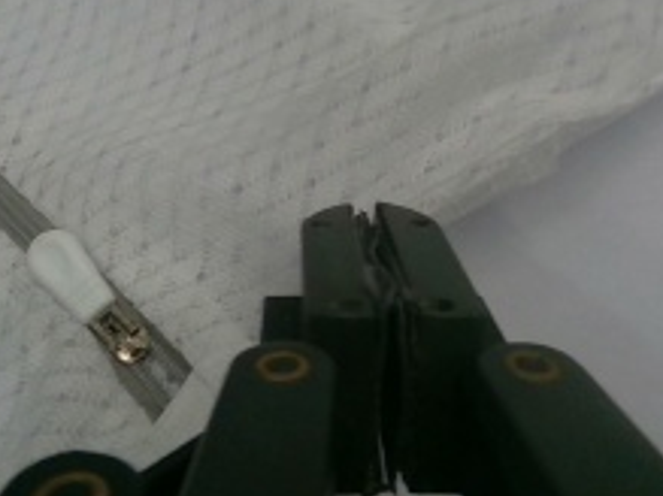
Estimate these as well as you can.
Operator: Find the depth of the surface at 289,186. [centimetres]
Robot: 13.3 centimetres
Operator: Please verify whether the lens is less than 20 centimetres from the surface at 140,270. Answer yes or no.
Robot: Yes
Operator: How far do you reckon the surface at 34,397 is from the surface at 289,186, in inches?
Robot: 2.4 inches
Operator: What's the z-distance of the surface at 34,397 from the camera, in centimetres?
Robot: 11.8 centimetres
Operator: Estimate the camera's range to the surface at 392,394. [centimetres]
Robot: 8.3 centimetres
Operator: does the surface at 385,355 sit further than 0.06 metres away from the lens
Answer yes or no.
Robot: Yes
